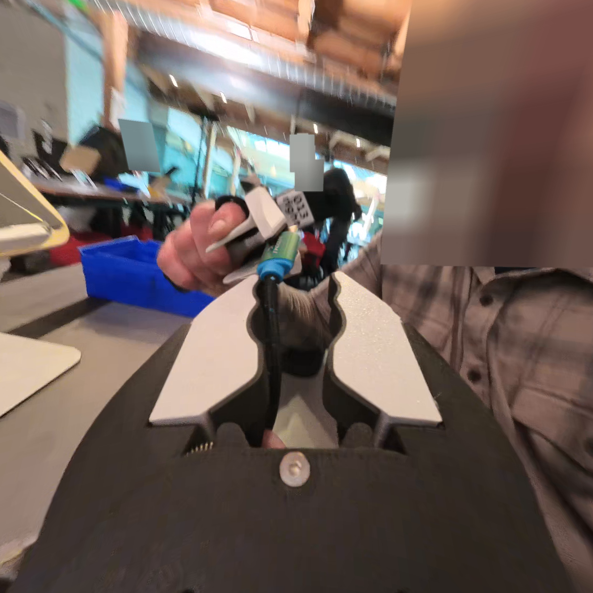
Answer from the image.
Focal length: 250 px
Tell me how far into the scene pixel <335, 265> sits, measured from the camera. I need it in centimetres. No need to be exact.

I'd estimate 285cm.

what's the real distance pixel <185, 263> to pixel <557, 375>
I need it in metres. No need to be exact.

Just about 0.34m.

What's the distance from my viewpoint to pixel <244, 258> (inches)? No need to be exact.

Maybe 8in.

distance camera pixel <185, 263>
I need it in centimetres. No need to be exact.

Estimated at 21cm.

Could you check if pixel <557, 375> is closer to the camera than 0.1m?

no

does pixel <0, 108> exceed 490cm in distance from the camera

no

